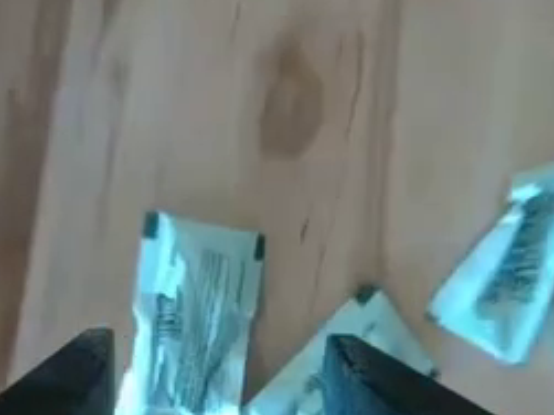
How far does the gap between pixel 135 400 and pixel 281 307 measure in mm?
47

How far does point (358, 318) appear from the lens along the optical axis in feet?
0.661

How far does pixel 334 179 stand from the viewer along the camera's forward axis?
20.8cm

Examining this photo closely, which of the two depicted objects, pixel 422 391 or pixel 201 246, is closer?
pixel 422 391

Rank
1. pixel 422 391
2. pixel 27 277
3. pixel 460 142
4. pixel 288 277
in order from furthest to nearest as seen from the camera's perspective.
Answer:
pixel 460 142
pixel 288 277
pixel 27 277
pixel 422 391

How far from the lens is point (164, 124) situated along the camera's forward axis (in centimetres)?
19.6

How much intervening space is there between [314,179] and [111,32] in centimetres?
7.0

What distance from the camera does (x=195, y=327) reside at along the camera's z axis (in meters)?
0.188

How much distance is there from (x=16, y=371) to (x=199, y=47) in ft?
0.333

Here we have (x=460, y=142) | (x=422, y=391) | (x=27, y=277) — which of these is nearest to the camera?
(x=422, y=391)

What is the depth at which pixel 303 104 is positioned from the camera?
0.684ft

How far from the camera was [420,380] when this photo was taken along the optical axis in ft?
0.298

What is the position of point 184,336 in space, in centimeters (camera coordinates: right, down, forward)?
(-2.5, 3.4, 18.7)

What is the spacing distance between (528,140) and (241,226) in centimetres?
9.2

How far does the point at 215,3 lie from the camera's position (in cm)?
20.5

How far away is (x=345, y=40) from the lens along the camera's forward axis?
215 mm

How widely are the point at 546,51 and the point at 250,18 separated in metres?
0.092

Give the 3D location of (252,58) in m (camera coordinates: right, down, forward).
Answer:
(-0.008, -0.042, 0.206)

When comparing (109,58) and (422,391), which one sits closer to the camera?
(422,391)

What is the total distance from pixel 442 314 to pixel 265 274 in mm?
52

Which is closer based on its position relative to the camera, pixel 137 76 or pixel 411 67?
pixel 137 76

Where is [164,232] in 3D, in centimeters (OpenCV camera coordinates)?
(-3.1, 0.7, 19.1)

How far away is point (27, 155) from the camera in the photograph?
18.4 cm
